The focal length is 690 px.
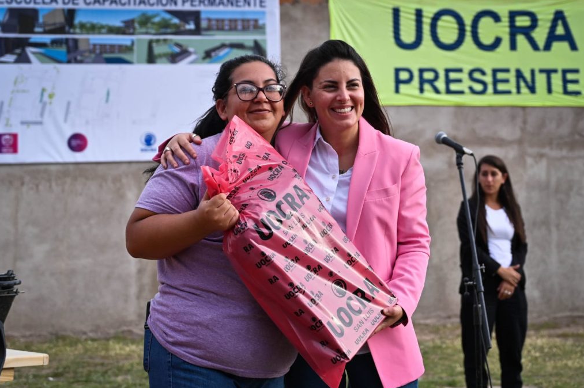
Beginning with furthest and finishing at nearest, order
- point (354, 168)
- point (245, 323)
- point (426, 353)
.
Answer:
1. point (426, 353)
2. point (354, 168)
3. point (245, 323)

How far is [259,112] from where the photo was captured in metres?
2.15

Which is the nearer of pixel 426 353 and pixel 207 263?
pixel 207 263

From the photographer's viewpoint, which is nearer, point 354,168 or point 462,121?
point 354,168

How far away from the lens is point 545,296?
303 inches

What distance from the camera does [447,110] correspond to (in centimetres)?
770

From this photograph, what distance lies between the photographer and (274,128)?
7.37ft

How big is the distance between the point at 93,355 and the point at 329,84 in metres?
5.14

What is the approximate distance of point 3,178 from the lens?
23.6 feet

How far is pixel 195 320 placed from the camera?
6.25 ft

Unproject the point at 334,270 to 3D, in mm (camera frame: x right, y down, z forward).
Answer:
(123, 222, 1976)

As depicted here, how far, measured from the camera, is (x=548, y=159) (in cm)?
779

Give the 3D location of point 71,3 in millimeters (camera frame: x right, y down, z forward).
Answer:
(-2294, -1991, 7139)

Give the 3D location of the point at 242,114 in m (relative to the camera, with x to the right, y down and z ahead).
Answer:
(-0.16, -0.25, 2.14)

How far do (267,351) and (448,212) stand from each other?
597 cm

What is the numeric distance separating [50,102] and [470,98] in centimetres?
455

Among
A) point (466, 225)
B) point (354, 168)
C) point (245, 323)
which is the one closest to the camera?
point (245, 323)

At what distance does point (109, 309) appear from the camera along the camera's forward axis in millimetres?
7282

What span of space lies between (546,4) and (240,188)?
6892 mm

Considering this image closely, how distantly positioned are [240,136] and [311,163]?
447 mm

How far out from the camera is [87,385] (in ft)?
18.2

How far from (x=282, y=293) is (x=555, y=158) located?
6681mm

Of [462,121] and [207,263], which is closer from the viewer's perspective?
[207,263]
